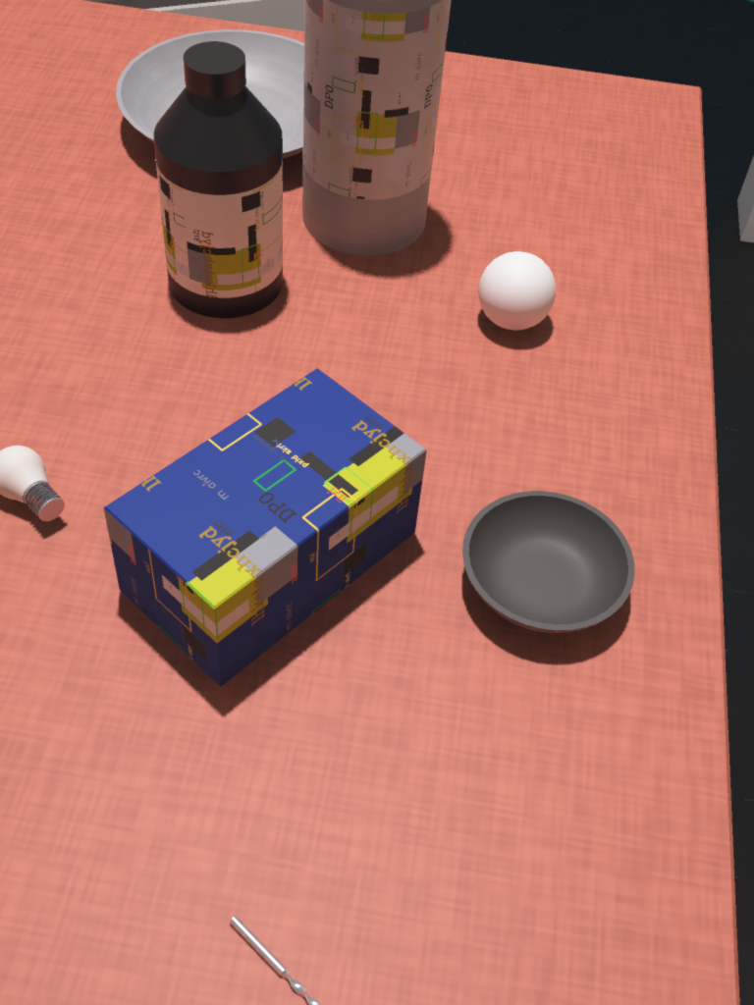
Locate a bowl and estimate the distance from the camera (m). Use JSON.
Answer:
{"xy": [548, 561], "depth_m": 0.542}

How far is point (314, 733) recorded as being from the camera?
48.2 cm

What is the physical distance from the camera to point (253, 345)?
629 mm

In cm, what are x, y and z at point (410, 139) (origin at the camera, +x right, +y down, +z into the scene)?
(1.9, -19.9, 63.0)

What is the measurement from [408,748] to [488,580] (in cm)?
9.1

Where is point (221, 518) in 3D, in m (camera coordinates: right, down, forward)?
(-0.064, 0.007, 0.474)

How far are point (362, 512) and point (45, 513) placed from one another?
0.15 metres

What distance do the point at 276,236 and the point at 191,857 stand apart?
33.3 cm

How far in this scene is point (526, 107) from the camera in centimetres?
79.6

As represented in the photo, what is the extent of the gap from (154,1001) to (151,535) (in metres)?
0.17

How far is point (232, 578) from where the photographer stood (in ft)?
1.50

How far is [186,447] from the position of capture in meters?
0.58

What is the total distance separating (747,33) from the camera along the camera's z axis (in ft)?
8.96

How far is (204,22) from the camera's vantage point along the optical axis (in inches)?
33.15

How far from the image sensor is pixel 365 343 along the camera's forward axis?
2.083 feet

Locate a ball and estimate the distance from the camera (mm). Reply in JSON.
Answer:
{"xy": [516, 290], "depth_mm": 617}

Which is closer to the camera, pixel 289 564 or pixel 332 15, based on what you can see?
pixel 289 564

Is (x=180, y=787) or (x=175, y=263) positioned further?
(x=175, y=263)

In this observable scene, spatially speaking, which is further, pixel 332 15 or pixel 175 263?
pixel 175 263
